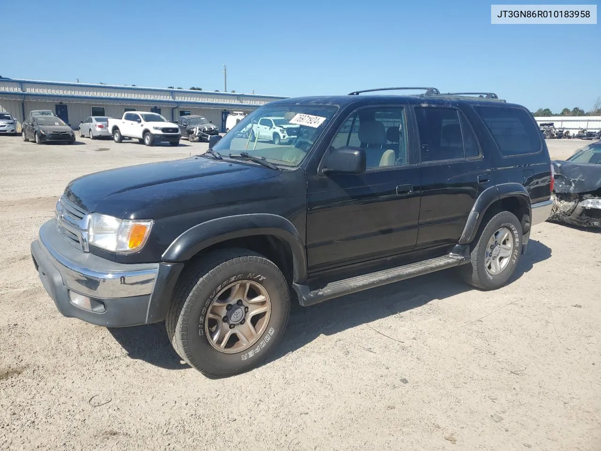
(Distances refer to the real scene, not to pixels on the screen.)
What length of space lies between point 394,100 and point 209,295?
8.17ft

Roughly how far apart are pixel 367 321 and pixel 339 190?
4.48 ft

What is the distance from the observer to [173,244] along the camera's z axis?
299 cm

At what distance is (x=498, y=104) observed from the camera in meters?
5.27

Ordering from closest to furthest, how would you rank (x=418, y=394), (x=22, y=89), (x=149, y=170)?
(x=418, y=394) < (x=149, y=170) < (x=22, y=89)

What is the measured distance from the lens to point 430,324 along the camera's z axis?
14.2 ft

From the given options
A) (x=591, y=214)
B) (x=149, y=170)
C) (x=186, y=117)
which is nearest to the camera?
(x=149, y=170)

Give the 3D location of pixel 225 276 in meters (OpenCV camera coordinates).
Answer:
(-0.52, 0.35, 3.19)

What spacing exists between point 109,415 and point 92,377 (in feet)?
1.62

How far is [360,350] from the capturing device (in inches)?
150

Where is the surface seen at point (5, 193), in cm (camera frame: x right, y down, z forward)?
(-633, -69, 997)

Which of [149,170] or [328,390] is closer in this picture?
[328,390]

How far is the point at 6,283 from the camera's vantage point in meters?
4.79

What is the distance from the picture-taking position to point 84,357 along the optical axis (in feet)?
11.6

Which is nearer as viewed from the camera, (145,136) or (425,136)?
(425,136)

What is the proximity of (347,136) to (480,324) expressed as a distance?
2164 millimetres

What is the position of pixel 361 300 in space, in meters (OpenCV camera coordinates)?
(0.63, 0.78, 4.81)

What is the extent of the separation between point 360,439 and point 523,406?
3.96 ft

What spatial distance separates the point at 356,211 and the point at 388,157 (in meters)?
0.68

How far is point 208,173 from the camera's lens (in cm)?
359

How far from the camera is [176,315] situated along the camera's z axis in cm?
314

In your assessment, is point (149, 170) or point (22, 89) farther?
point (22, 89)

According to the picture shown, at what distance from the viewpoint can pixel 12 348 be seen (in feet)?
11.7
